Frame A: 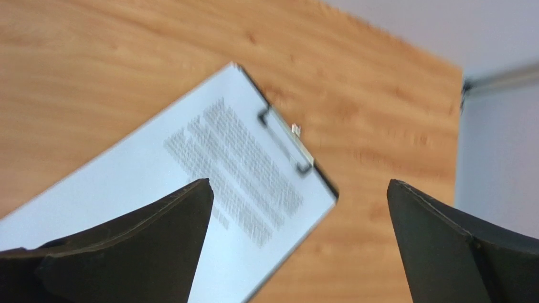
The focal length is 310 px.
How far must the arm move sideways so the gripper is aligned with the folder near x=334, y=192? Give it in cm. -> right by 4.5
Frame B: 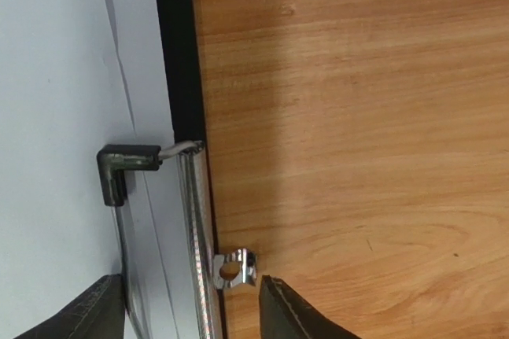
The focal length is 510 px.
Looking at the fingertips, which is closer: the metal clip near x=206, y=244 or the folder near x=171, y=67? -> metal clip
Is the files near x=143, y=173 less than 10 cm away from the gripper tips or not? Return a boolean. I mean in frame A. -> false
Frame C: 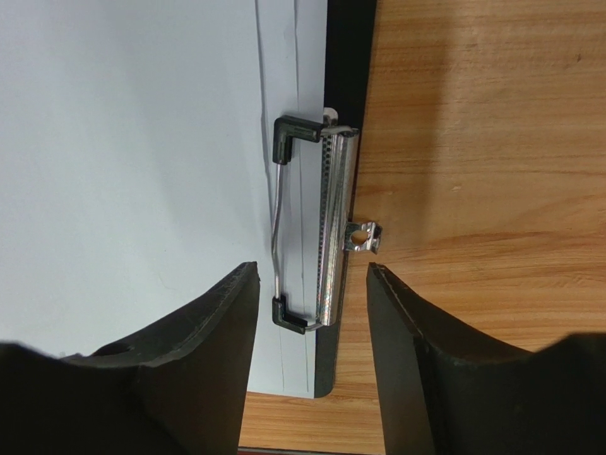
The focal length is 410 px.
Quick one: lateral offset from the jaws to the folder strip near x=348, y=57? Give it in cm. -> right by 1.2
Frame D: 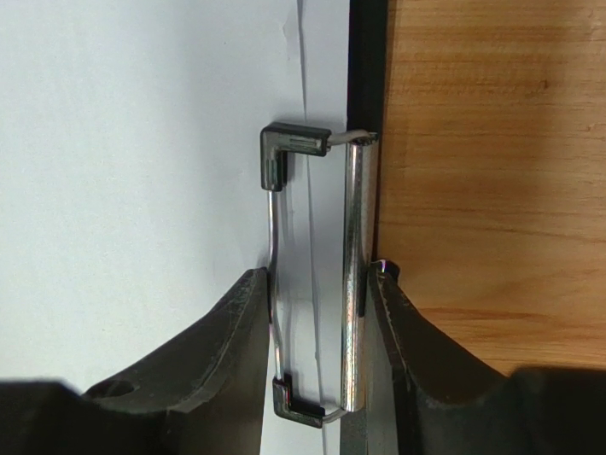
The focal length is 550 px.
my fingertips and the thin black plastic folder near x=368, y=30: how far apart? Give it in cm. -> 6.7
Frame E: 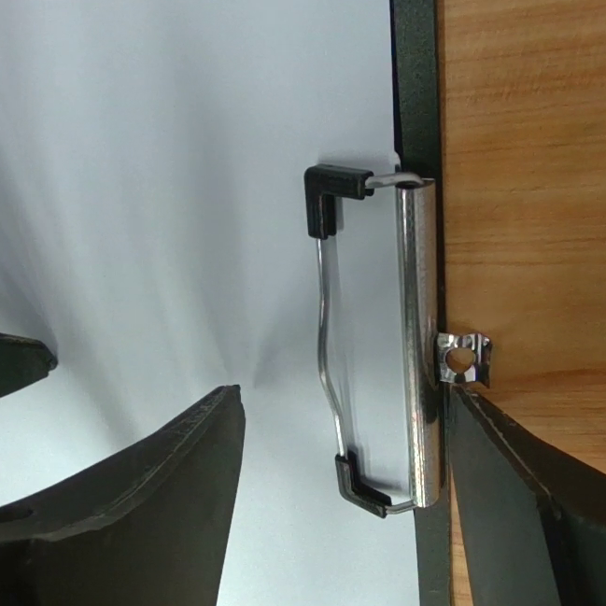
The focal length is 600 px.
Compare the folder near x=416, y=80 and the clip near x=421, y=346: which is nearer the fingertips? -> clip
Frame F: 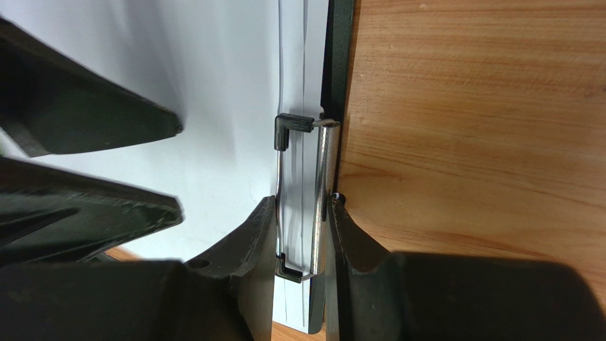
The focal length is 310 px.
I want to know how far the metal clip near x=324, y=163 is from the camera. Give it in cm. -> 13.7
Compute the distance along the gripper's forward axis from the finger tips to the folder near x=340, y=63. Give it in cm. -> 2.7
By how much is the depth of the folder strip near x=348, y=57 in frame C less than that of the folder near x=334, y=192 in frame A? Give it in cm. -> 29.4
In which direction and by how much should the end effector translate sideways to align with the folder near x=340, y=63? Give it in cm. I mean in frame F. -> right by 1.7
